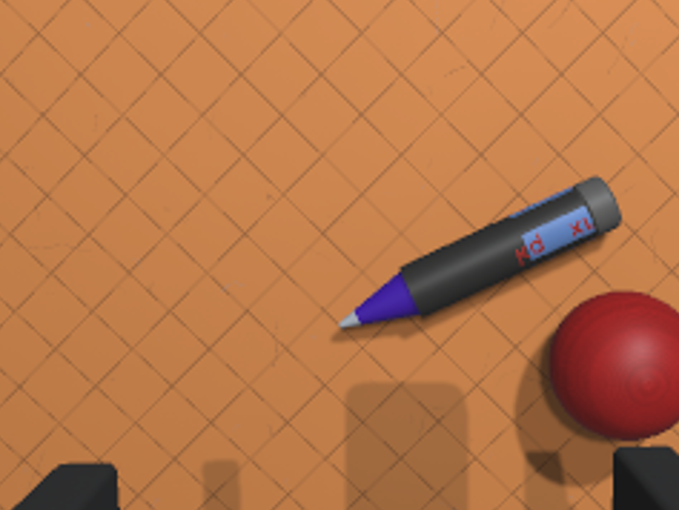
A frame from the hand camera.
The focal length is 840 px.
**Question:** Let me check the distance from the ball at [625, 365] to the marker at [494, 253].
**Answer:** 0.048 metres

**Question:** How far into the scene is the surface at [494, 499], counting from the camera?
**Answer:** 0.265 metres

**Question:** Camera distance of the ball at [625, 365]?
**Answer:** 0.217 metres

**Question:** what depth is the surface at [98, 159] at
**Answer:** 0.257 metres

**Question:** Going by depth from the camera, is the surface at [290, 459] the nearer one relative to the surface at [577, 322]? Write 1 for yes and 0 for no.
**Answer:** 0

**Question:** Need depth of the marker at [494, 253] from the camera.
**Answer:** 0.239 metres

